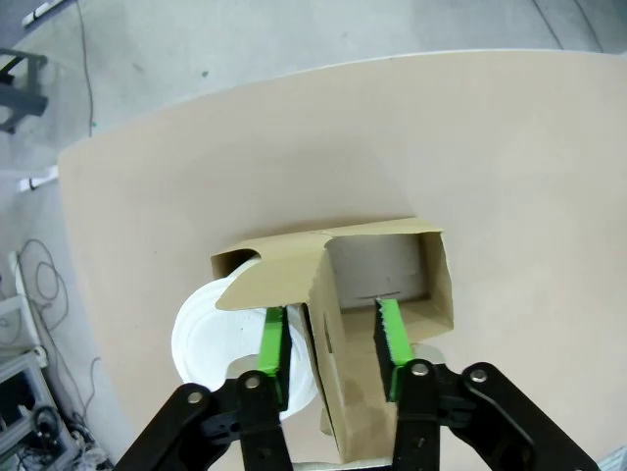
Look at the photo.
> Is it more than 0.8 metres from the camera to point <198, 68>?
yes
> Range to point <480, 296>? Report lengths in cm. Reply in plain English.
Point <480, 296> has a depth from the camera of 34.3 centimetres.
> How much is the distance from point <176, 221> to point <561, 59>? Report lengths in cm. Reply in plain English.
The estimated distance from point <561, 59> to point <176, 221> is 47.5 centimetres.
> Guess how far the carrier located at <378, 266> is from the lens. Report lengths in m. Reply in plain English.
From the viewpoint of this photo, the carrier located at <378, 266> is 0.348 metres away.
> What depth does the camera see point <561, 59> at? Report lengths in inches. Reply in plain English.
Point <561, 59> appears at a camera distance of 11.9 inches.
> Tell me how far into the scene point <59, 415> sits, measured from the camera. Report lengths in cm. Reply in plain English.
From the lens, point <59, 415> is about 129.0 centimetres away.
